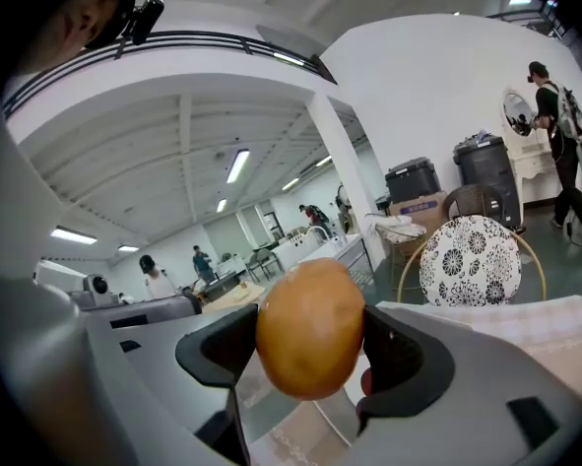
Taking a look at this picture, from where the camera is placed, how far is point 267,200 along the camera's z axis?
220.82 inches

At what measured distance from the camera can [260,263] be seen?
3867mm

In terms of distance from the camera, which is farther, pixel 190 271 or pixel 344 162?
pixel 190 271

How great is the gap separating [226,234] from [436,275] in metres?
5.799

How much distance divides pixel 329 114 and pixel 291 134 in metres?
1.186

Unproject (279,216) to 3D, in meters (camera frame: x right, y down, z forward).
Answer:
(-0.446, -0.629, 5.548)

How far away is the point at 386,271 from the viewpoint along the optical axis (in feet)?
4.708

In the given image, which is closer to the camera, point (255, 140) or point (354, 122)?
point (255, 140)

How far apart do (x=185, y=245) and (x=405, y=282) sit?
600.9 centimetres

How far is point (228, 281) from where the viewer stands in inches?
112.14

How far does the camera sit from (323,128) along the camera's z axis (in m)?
1.589

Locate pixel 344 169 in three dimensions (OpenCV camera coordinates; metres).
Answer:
(0.625, -0.759, 1.624)

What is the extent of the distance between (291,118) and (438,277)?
2823mm

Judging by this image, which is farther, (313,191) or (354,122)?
(313,191)

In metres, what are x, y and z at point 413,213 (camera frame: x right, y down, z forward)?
(1.193, -0.200, 1.178)

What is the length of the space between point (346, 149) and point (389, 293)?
1.603 meters

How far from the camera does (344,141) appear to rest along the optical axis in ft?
4.983

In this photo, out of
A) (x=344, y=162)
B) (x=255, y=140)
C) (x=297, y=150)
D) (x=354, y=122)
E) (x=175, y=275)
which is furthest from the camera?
(x=175, y=275)

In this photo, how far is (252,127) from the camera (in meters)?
2.044

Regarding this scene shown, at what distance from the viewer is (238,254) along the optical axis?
5.489 meters

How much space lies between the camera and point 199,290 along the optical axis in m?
4.080

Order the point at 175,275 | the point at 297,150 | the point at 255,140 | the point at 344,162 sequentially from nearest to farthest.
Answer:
the point at 344,162
the point at 255,140
the point at 297,150
the point at 175,275

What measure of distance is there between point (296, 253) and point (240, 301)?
298.1cm
